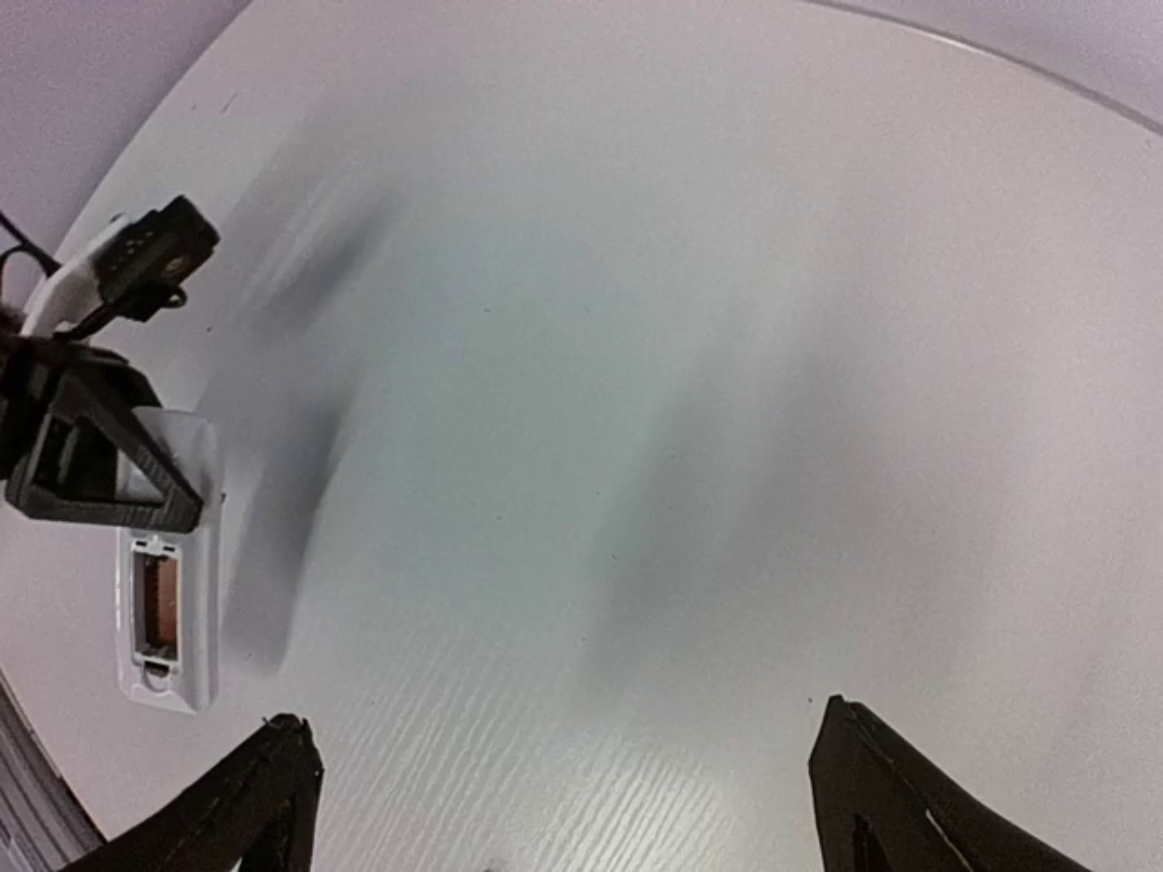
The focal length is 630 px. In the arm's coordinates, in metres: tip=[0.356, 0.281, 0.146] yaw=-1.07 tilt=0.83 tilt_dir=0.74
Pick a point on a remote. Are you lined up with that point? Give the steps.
Remote: pixel (168, 600)
Spot straight below the gripper: (660, 691)
Gap right in the image ≈ -0.193 m
Gap up in the image ≈ 0.029 m
Image right, in the arm's axes = (cos(yaw), sin(yaw)) = (cos(-1.07), sin(-1.07)) = (0.480, -0.877)
Image up, in the arm's axes = (-sin(yaw), cos(yaw)) = (0.877, 0.480)
Move = gap right * image right + gap up * image up = -0.193 * (0.480, -0.877) + 0.029 * (0.877, 0.480) = (-0.067, 0.183) m
Target = tip + move = (0.356, 0.281) + (-0.067, 0.183) = (0.289, 0.464) m
Distance to move = sqrt((-0.067)^2 + 0.183^2) = 0.195 m
Lined up (within 0.02 m)? 0.195 >= 0.02, so no
